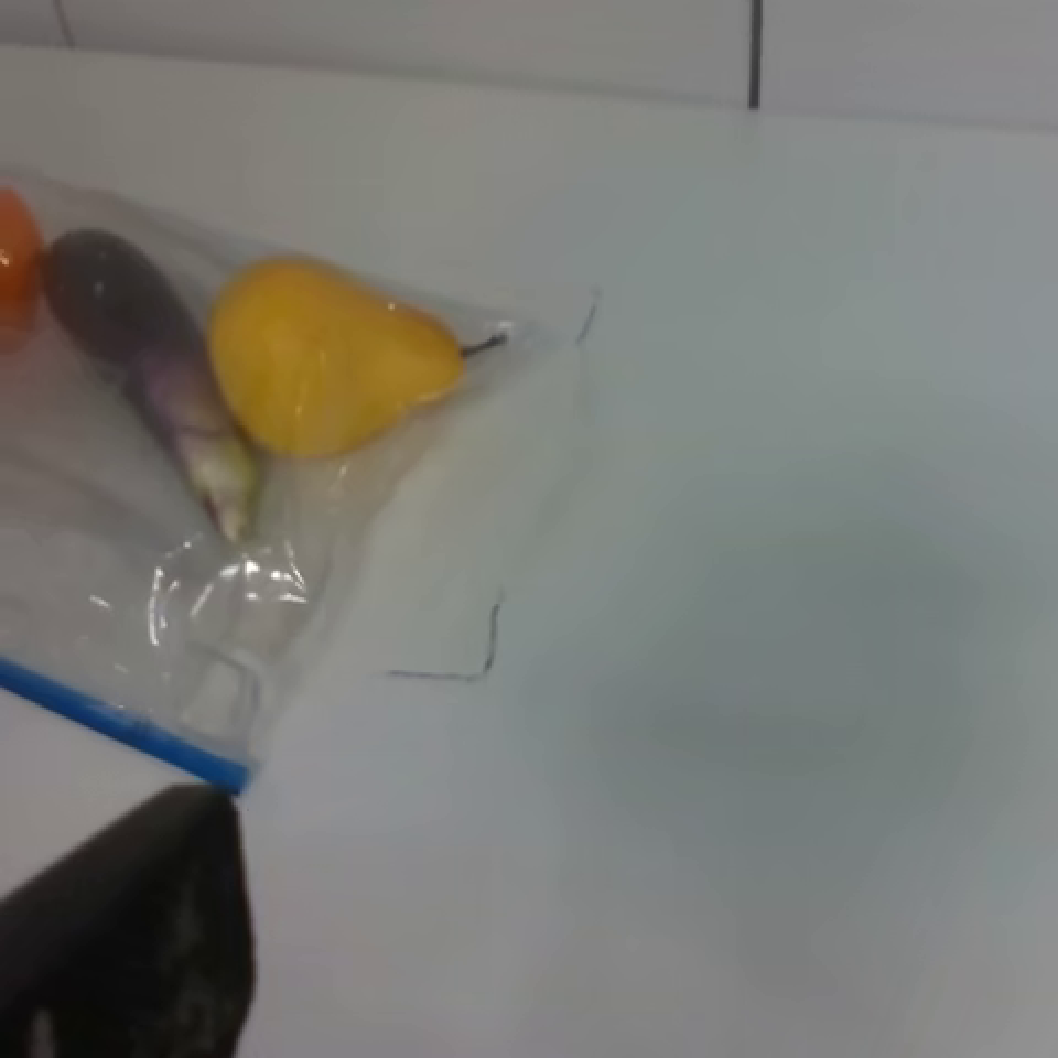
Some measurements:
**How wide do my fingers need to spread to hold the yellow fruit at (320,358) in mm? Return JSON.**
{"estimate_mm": 81}

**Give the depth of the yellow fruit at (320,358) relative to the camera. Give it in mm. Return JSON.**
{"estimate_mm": 512}

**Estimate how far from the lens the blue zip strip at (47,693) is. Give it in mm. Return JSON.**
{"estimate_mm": 458}

